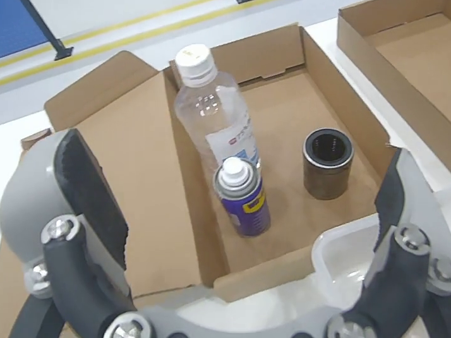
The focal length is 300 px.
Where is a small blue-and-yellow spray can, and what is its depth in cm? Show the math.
Position in the image: (240, 197)
Edges: (220, 201), (264, 192)
Size in the image = sqrt((264 - 220)**2 + (201 - 192)**2) = 45 px
Real size ~ 4.1 cm
Distance from the camera = focal length * real size / size in the image = 300 * 4.1 / 45 = 27.3 cm
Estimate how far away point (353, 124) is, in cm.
37.7
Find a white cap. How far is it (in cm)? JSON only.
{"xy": [194, 64], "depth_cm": 24.4}
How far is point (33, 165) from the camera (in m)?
0.095
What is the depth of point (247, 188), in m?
0.264
